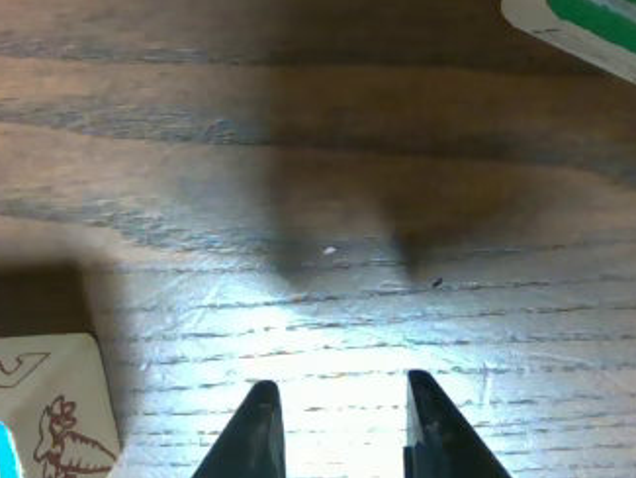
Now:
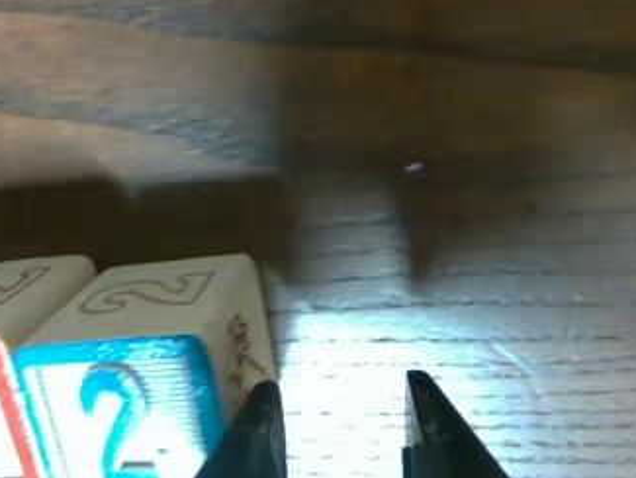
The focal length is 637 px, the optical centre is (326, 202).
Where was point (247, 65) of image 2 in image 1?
[172, 163]
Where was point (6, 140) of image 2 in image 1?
out of view
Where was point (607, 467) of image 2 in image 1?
out of view
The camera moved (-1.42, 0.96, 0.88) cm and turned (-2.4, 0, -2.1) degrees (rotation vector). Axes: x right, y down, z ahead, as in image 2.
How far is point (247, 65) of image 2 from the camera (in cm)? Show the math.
Match in image 1: (172, 163)
Lens distortion: small
With the camera's turn undone = (172, 163) rotated by (2.4, 0, 2.1) degrees = (173, 130)
Parallax in x = 173 - 247 = -74 px
Pixels from centre = 173 - 326 = -153 px
Depth = (focal length * move right - pixels from centre * move ahead) / parallax = (637 * (-1.42) - (-153) * 0.88) / (-74) = (-904.54 - (-134.64)) / (-74) = -769.9 / (-74) = 10.4 cm
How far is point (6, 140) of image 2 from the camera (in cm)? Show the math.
Match in image 1: out of view, so can't triangulate
Depth by eye: about 11.3 cm
